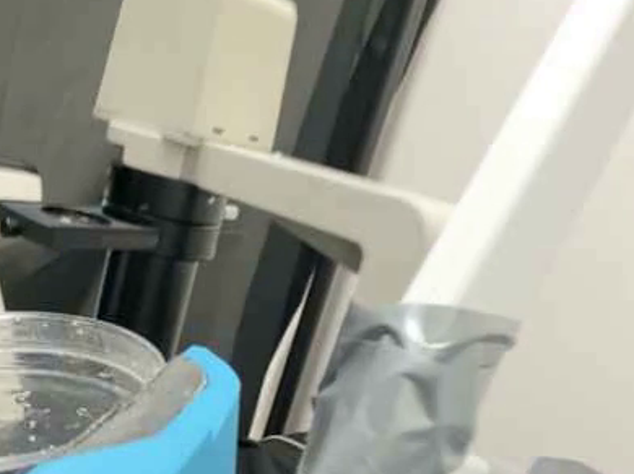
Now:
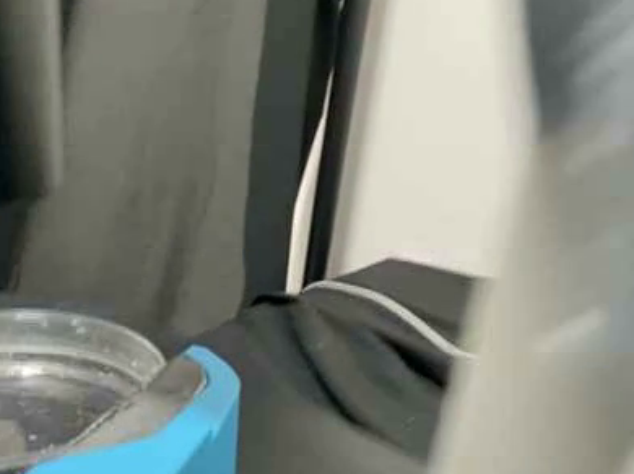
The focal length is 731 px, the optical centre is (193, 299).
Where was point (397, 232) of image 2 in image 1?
hidden
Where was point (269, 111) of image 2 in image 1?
[259, 298]
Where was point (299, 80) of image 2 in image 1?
[286, 279]
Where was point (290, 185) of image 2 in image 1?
[266, 355]
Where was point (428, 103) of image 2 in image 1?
hidden
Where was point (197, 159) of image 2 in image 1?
[199, 325]
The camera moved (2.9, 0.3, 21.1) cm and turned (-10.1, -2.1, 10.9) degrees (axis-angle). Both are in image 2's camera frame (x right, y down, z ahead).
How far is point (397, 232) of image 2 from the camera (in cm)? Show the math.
In image 1: hidden, so can't triangulate
Depth by eye: about 87.9 cm
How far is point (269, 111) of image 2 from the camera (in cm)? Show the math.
In image 1: (259, 298)
Lens distortion: small
Corrected for the turn = (259, 298) rotated by (10.1, 2.1, -10.9) degrees = (274, 153)
Parallax in y = 153 - 111 = 42 px
Pixels from centre = 153 - 299 = -146 px
Depth = (focal length * move down - pixels from centre * move ahead) / parallax = (731 * 0.3 - (-146) * 21.1) / 42 = (219.3 - (-3080.6)) / 42 = 3299.9 / 42 = 78.6 cm
